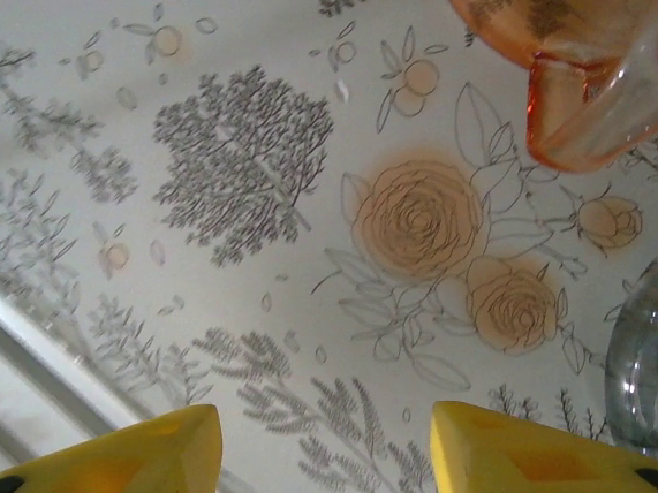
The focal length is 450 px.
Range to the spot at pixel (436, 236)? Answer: ~14.3 cm.
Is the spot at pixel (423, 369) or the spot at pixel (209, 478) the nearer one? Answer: The spot at pixel (209, 478).
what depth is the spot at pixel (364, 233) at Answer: ~14.4 cm.
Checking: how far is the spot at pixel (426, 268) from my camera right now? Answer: ~14.4 cm.
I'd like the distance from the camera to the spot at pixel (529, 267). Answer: ~14.2 cm.
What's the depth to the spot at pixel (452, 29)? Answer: ~13.8 cm.
